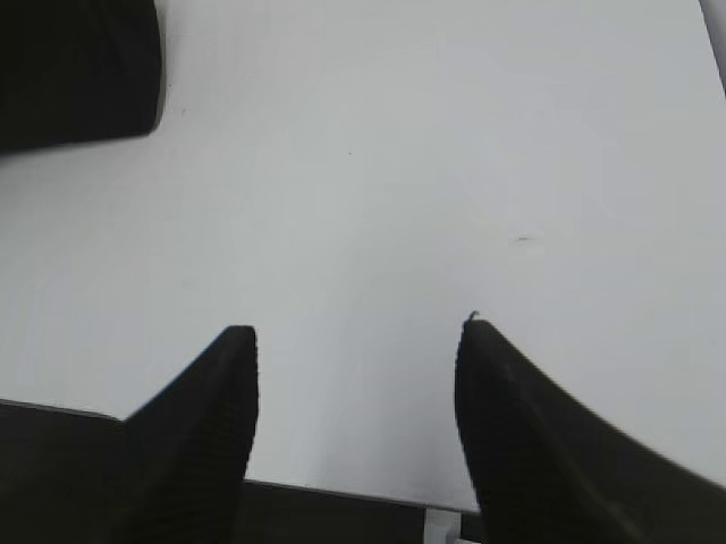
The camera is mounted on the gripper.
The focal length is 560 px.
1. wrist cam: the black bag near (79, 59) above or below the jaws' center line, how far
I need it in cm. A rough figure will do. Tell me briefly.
4 centimeters up relative to the gripper axis.
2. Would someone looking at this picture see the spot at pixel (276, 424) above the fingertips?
No.
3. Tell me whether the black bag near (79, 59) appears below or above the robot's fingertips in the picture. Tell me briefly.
In the picture, the black bag near (79, 59) is above the robot's fingertips.
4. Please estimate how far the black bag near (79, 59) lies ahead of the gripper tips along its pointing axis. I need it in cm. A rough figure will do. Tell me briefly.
Roughly 29 centimeters ahead of the tips.
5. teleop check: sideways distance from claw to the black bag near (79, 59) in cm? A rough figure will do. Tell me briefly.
My estimate is 18 centimeters left.
